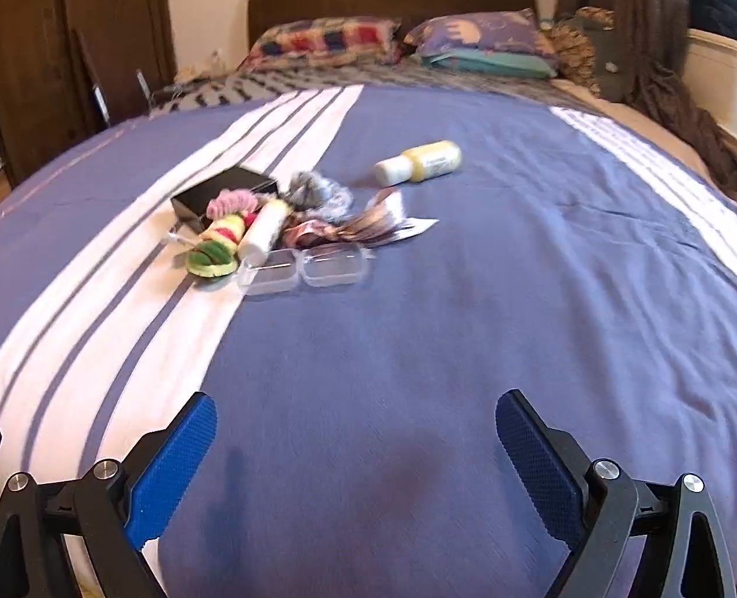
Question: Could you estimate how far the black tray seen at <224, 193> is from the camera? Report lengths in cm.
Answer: 22.4 centimeters

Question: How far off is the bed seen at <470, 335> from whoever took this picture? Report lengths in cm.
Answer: 16.1 centimeters

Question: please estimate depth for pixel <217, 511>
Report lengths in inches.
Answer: 4.1 inches

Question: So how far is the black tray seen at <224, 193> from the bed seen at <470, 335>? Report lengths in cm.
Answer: 18.3 centimeters

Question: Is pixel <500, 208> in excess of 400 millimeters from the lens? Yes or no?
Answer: No

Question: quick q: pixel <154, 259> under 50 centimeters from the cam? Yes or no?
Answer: Yes

